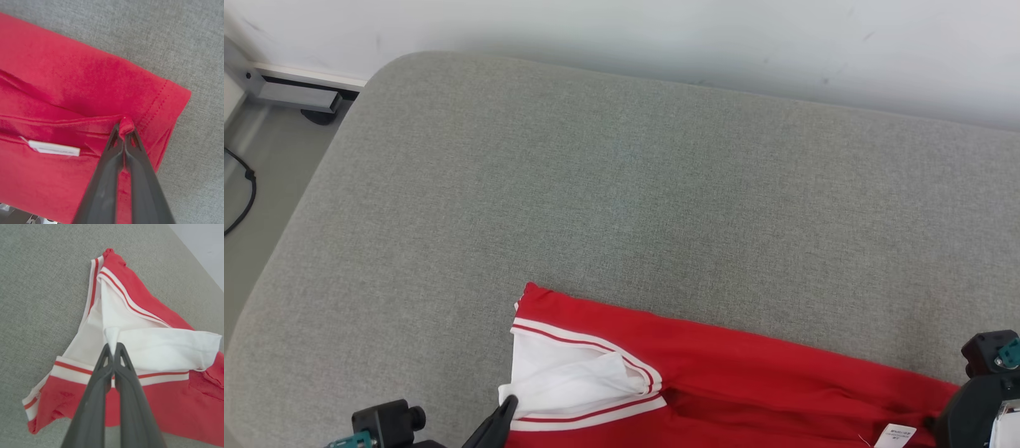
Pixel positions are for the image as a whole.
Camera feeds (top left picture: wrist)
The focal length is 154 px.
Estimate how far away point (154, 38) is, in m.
0.096
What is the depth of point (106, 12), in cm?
9.3
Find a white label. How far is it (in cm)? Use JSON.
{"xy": [54, 148], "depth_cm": 10.6}
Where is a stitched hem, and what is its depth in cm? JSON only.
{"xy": [161, 99], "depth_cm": 9.5}
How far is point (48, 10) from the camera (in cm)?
9.2
